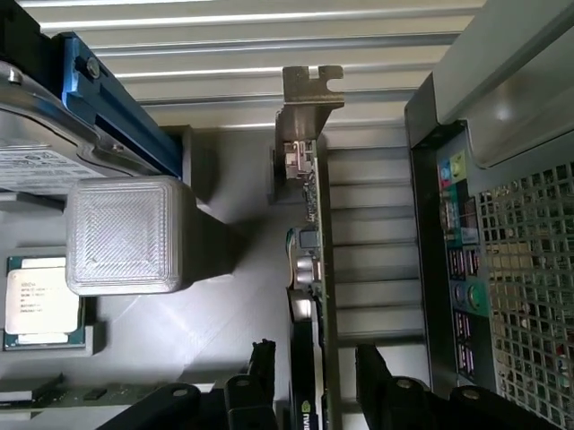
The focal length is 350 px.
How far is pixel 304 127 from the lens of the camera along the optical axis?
12.9 centimetres

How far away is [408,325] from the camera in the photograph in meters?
0.22

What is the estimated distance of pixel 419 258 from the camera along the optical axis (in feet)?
0.70

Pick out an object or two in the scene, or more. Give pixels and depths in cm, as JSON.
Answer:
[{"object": "ribbed grey block", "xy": [126, 235], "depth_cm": 8.2}, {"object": "gpu", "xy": [312, 269], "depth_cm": 14.4}, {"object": "white label", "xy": [40, 157], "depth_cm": 13.5}, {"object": "processor chip", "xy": [40, 300], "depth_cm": 20.5}]

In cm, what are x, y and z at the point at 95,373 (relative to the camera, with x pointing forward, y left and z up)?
(21.4, 11.7, -9.4)

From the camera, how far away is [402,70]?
241mm

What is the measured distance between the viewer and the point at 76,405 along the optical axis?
187 mm

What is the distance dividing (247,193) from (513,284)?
5.95 inches

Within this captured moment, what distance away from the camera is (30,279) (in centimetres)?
20.7

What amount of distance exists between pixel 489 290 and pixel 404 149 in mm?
107

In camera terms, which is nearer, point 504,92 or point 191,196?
point 191,196

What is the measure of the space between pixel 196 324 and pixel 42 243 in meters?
0.11

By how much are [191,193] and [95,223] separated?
0.078ft

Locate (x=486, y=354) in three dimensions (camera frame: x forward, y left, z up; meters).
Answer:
(0.170, -0.097, -0.066)

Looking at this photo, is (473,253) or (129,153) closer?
(129,153)

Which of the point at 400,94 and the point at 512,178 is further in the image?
the point at 400,94

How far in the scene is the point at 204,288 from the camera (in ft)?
0.72

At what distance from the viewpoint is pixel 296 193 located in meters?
0.22
